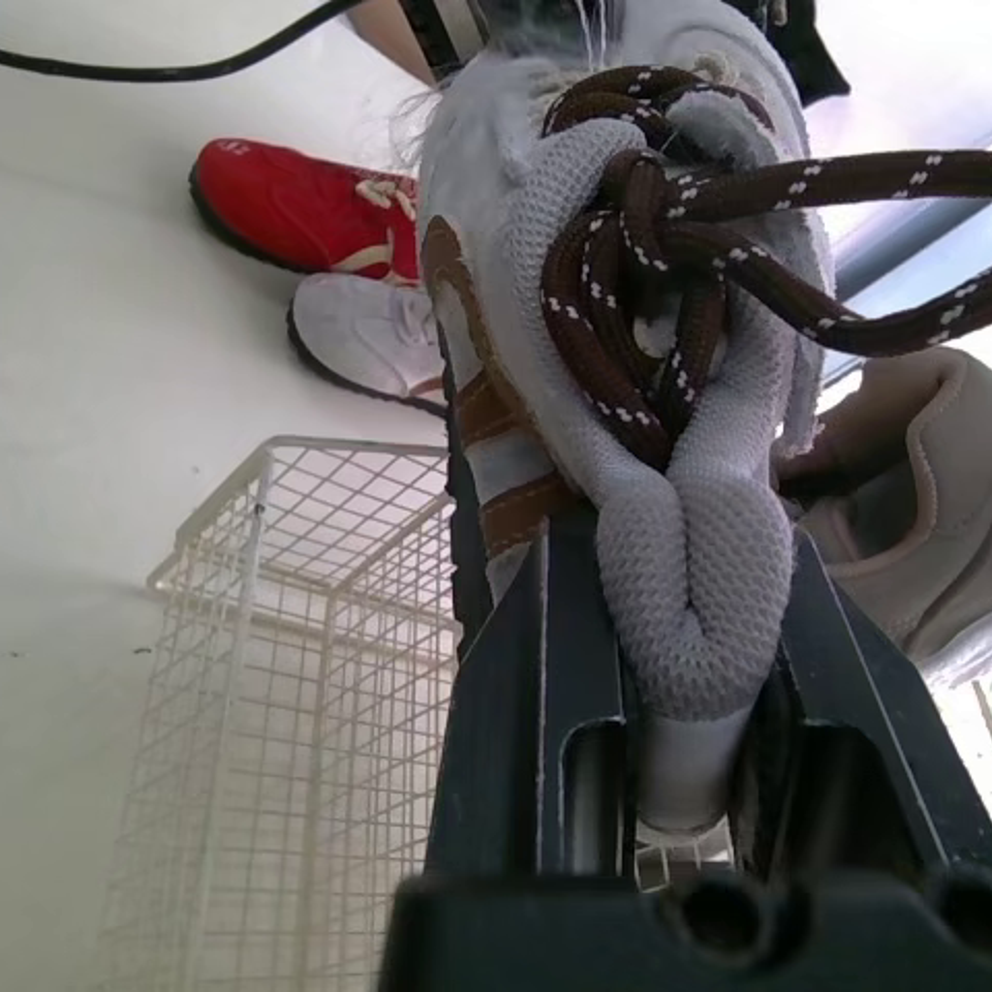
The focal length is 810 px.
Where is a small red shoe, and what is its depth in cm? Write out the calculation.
Location: (296, 211)
Edges: (294, 270), (320, 159)
Span in the image = √((320 - 294)² + (270 - 159)²) = 114 px
Real span ≈ 6.6 cm
Distance from the camera = focal length · real span / span in the image = 810 · 6.6 / 114 = 46.9 cm
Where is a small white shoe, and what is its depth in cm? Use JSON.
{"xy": [366, 331], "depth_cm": 43.5}
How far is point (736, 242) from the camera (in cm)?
7.0
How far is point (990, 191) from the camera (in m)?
0.064
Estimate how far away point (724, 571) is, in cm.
6.4
